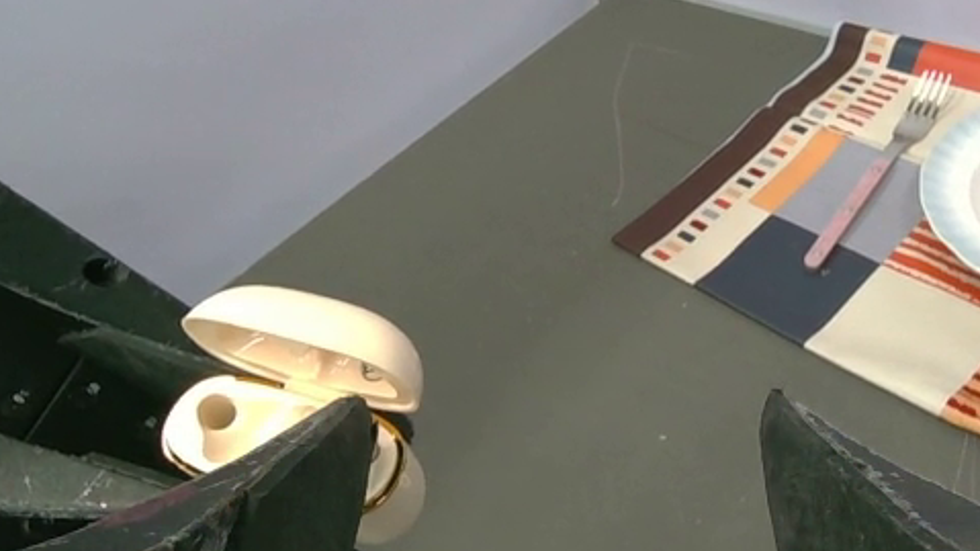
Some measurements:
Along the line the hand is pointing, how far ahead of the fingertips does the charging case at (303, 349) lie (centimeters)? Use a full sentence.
The approach-axis offset between the TCP and the charging case at (303, 349) is 1.9 cm.
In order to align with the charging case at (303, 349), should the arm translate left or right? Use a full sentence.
To center on the charging case at (303, 349), the arm must translate left.
